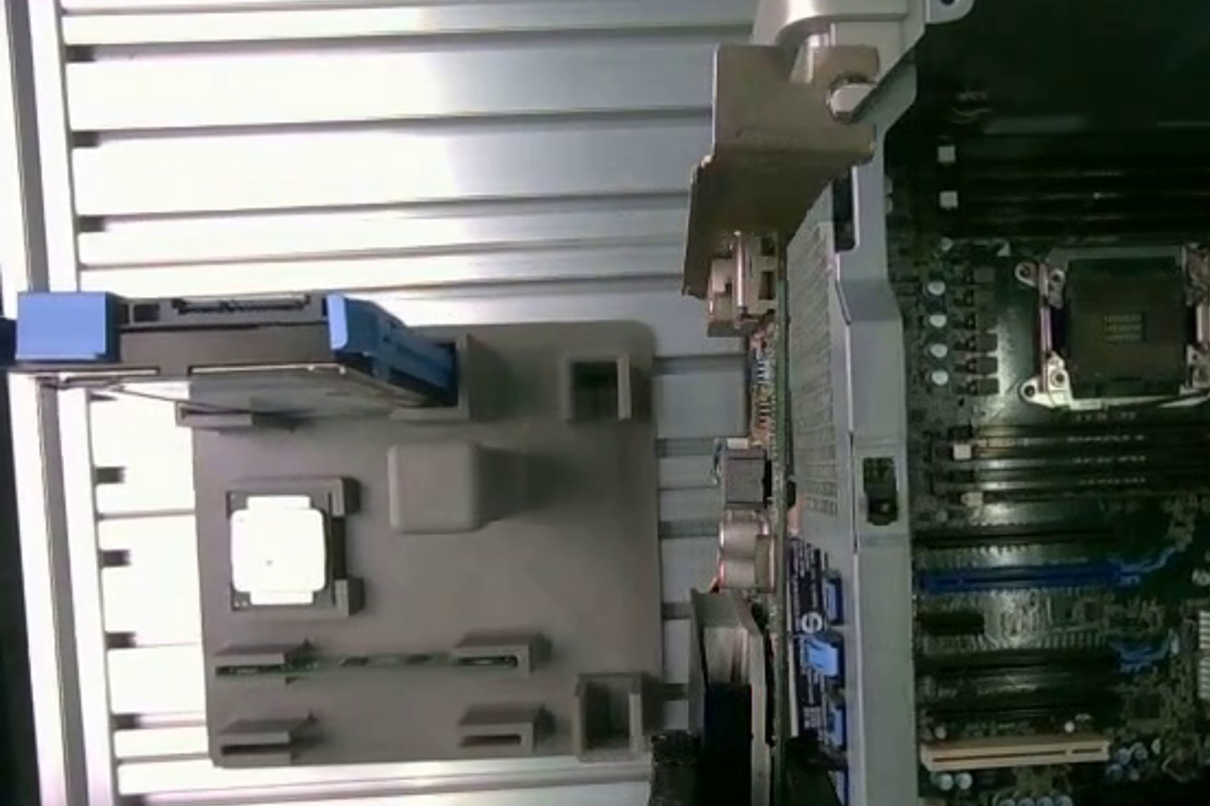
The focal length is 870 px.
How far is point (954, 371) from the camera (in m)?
0.404
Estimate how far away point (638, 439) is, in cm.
41.7
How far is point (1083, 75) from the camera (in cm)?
34.1
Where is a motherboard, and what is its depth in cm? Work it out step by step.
Pixel: (1156, 522)
Endpoints: (1145, 150), (1145, 783)
Size in the image = 783 − 150 = 633 px
Physical size ≈ 30.1 cm
Distance = focal length × physical size ÷ size in the image = 870 × 30.1 ÷ 633 = 41.4 cm
